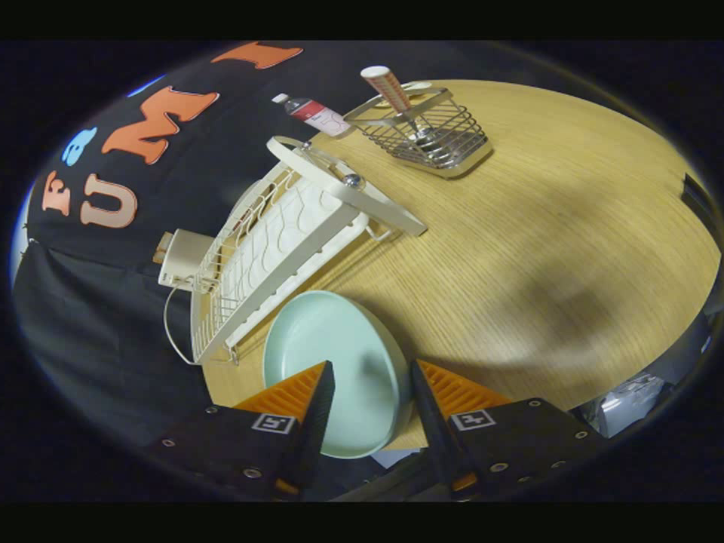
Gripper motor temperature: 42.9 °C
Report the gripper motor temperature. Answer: The gripper motor temperature is 42.9 °C.
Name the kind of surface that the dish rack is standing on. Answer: A wooden tabletop
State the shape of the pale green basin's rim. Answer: Rounded, roughly oval
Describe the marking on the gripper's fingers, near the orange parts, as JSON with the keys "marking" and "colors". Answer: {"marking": "square fiducial tag", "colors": ["black", "white"]}
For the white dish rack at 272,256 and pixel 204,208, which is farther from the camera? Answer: Between the white dish rack at 272,256 and pixel 204,208, the one lying at greater depth is pixel 204,208.
